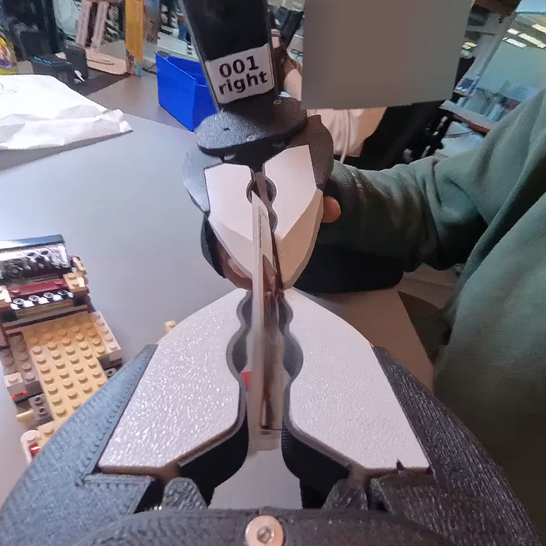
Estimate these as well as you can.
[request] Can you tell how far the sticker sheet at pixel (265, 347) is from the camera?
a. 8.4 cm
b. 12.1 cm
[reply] b
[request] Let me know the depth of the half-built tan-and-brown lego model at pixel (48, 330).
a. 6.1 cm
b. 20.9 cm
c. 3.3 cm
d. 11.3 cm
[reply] b
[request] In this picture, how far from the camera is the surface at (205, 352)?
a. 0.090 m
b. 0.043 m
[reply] a
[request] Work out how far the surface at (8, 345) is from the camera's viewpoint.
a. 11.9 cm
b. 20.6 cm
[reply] b
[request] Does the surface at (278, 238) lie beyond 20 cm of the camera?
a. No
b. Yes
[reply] a
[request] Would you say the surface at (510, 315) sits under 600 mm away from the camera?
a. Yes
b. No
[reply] a
